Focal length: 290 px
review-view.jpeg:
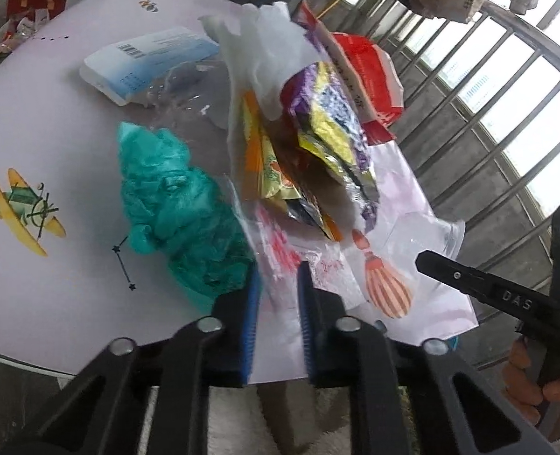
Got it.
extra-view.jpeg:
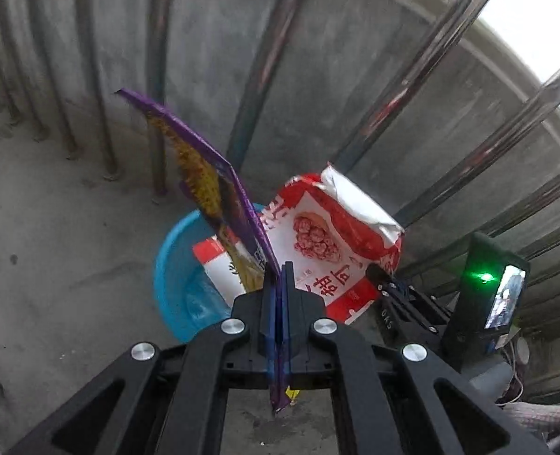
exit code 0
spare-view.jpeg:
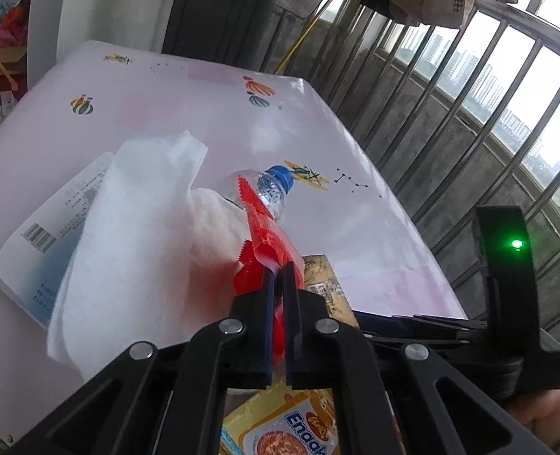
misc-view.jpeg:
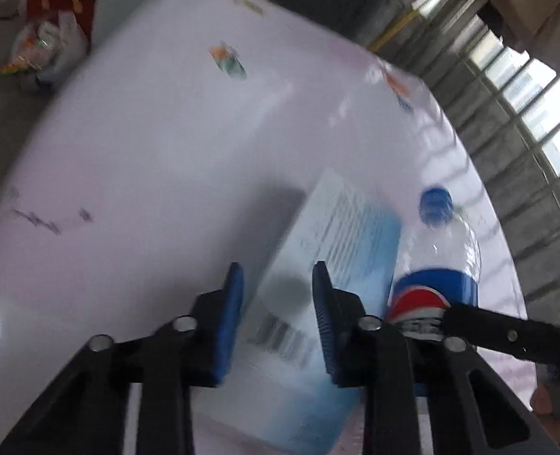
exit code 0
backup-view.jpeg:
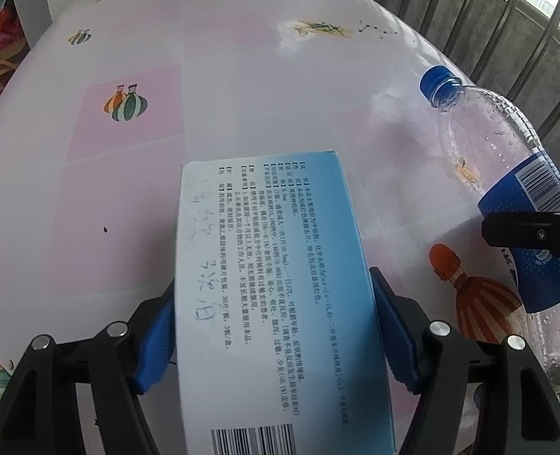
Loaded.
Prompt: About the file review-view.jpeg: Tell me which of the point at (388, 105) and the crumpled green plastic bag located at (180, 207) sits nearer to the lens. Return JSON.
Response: {"estimate": "crumpled green plastic bag located at (180, 207)"}

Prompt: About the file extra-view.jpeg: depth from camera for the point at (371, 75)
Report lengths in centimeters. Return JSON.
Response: {"estimate_cm": 38.2}

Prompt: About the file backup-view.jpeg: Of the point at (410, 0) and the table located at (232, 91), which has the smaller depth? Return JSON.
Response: {"estimate": "table located at (232, 91)"}

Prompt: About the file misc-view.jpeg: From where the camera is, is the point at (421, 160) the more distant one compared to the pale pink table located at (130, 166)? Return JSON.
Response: {"estimate": true}

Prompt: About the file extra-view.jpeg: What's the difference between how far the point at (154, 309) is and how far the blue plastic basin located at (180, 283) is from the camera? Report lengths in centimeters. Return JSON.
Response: {"estimate_cm": 7.8}

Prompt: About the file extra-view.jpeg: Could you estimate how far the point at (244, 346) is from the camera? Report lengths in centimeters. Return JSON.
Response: {"estimate_cm": 7.6}

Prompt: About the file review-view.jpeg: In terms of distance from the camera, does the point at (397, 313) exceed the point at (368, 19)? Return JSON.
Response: {"estimate": false}

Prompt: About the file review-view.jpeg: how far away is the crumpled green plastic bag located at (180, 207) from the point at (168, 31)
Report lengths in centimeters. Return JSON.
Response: {"estimate_cm": 24.8}

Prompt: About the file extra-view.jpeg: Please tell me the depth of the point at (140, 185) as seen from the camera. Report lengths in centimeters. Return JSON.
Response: {"estimate_cm": 62.5}

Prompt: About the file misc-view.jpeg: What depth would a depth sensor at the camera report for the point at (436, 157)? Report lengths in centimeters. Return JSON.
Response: {"estimate_cm": 36.3}

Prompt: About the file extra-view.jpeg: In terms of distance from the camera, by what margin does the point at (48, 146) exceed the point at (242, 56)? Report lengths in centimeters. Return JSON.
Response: {"estimate_cm": 15.9}

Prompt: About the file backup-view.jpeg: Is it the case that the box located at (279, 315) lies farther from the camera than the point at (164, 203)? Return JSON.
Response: {"estimate": false}

